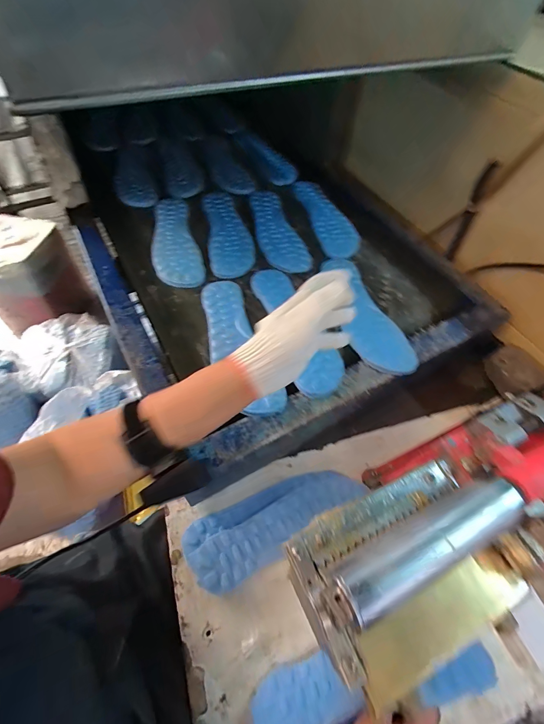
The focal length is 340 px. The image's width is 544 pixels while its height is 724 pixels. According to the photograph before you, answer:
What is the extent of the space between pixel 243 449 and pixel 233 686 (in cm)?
26.0

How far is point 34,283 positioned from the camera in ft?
3.605

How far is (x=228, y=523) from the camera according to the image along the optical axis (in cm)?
46.1

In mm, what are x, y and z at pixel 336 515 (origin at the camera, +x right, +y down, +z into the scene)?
(56, 133, 296)

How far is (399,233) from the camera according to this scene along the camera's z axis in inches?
26.72

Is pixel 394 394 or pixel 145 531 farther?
pixel 394 394

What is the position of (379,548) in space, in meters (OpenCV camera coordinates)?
(0.075, 0.130, 0.237)

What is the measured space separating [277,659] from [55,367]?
3.126 ft

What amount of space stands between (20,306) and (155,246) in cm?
87.9

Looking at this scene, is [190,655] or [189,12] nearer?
[189,12]

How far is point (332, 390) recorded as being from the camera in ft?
1.546

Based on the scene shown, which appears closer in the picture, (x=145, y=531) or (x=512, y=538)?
(x=512, y=538)

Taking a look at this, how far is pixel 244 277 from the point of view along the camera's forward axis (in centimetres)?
59.0

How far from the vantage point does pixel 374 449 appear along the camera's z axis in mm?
545

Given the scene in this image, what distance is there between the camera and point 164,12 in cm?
25.9

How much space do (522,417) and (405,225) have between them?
46.7 cm

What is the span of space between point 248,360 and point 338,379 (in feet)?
0.696

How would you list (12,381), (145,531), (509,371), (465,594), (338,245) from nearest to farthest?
(465,594) < (145,531) < (509,371) < (338,245) < (12,381)

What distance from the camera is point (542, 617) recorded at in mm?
426

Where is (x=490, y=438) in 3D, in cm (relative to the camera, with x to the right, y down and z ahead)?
(19.9, 6.9, 31.0)

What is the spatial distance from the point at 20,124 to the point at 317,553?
247.2 cm

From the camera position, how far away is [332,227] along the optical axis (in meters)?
0.683

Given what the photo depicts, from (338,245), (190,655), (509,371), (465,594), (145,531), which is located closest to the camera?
(465,594)
